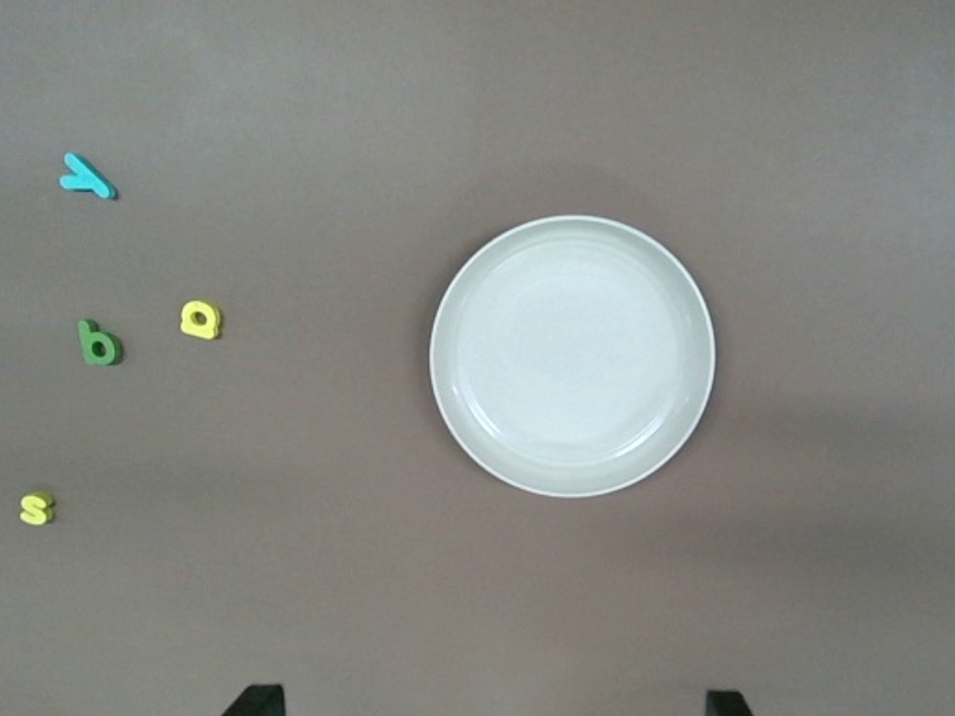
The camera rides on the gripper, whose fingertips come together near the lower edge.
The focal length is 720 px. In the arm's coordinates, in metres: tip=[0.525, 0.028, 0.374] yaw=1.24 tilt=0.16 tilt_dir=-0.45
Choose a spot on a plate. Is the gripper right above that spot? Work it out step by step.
Plate: at (574, 349)
Spot straight below the gripper: (537, 388)
Offset right in the image ~ 0.027 m
Offset up in the image ~ 0.028 m
Image right, in the arm's axes = (cos(yaw), sin(yaw)) = (cos(1.24), sin(1.24)) = (0.325, 0.946)
Image up, in the arm's axes = (-sin(yaw), cos(yaw)) = (-0.946, 0.325)
Move = offset right * image right + offset up * image up = 0.027 * (0.325, 0.946) + 0.028 * (-0.946, 0.325) = (-0.018, 0.035) m
Target = tip + move = (0.525, 0.028) + (-0.018, 0.035) = (0.507, 0.063) m
Distance to move = sqrt((-0.018)**2 + 0.035**2) = 0.039 m
Lined up (within 0.02 m)? 0.039 >= 0.02, so no
